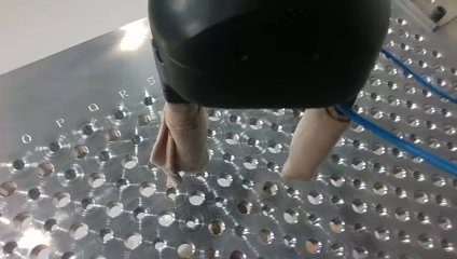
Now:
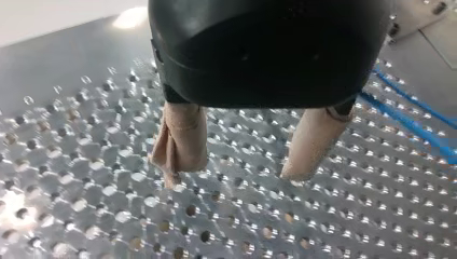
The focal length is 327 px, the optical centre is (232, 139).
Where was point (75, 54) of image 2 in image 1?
[79, 79]
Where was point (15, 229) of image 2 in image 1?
out of view
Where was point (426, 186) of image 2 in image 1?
out of view
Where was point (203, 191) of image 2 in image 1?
[246, 230]
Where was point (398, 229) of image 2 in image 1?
out of view
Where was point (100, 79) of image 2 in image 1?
[111, 105]
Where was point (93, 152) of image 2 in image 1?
[109, 195]
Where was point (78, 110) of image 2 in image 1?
[87, 145]
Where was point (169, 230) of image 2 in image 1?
out of view
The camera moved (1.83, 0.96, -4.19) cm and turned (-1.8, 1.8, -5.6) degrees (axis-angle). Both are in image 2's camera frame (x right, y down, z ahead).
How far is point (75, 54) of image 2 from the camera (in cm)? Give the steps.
In image 1: (79, 79)
Lens distortion: small
Corrected for the turn = (79, 79) rotated by (1.8, -1.8, 5.6) degrees = (72, 52)
Parallax in x = 72 - 75 = -3 px, too small to triangulate
Estimated depth ≈ 24.9 cm
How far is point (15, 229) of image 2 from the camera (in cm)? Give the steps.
In image 1: out of view, so can't triangulate
Estimated depth ≈ 19.8 cm
